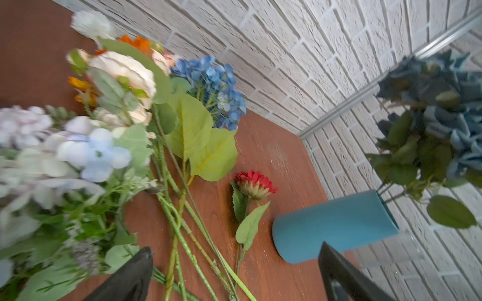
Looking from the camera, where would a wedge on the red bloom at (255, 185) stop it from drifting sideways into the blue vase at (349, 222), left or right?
right
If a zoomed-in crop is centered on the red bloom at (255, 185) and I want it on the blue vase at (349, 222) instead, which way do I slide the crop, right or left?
right
